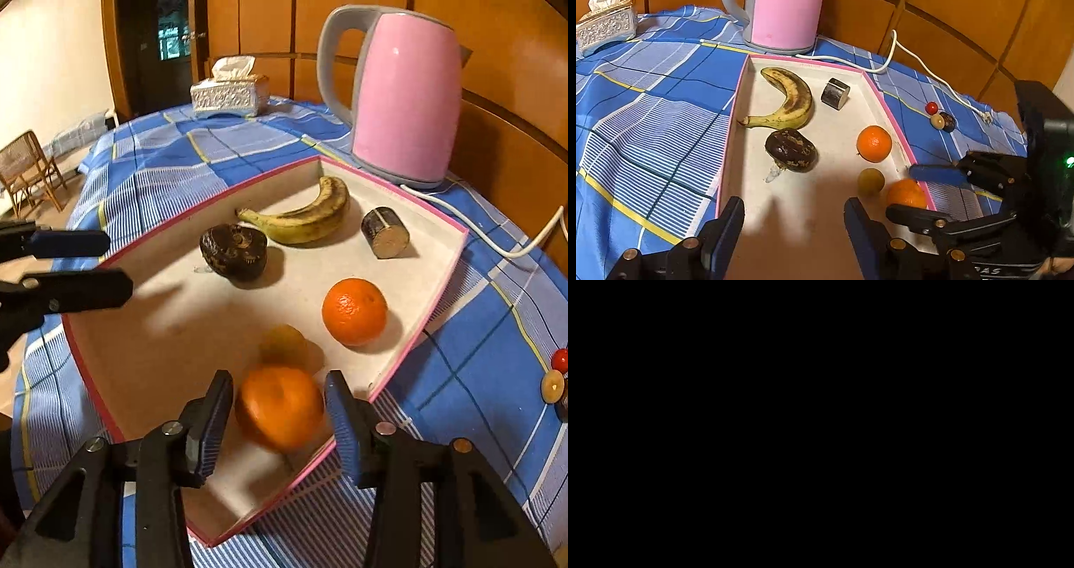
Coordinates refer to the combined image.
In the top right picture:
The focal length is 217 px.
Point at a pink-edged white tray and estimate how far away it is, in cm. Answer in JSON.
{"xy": [739, 117], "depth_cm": 22.7}
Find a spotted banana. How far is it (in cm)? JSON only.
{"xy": [792, 99], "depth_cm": 24.4}
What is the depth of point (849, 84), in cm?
33.0
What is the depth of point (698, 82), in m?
0.282
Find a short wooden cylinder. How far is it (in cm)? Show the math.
Position in the image: (835, 93)
Opposite edges: (829, 105), (842, 81)
Size in pixels = √((842 - 829)² + (105 - 81)²) = 27 px
Physical size ≈ 3.6 cm
Distance = focal length × physical size / size in pixels = 217 × 3.6 / 27 = 28.9 cm
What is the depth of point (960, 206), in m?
0.216
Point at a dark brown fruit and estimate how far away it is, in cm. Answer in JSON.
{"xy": [792, 150], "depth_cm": 18.1}
